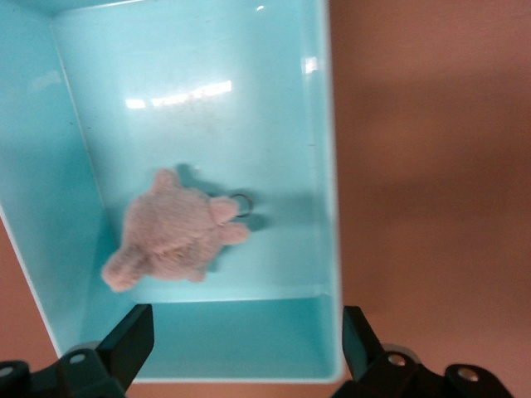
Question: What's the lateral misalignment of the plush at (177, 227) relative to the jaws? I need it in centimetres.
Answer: left: 6.2 centimeters

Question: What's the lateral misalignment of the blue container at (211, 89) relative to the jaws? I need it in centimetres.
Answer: left: 4.0 centimeters

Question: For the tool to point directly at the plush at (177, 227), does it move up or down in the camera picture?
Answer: up

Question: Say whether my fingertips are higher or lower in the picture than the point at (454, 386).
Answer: higher

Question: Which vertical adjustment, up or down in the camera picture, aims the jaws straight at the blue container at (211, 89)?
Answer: up

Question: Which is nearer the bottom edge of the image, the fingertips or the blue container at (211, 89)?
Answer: the fingertips

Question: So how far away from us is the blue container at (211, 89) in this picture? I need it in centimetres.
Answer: 28.3 centimeters

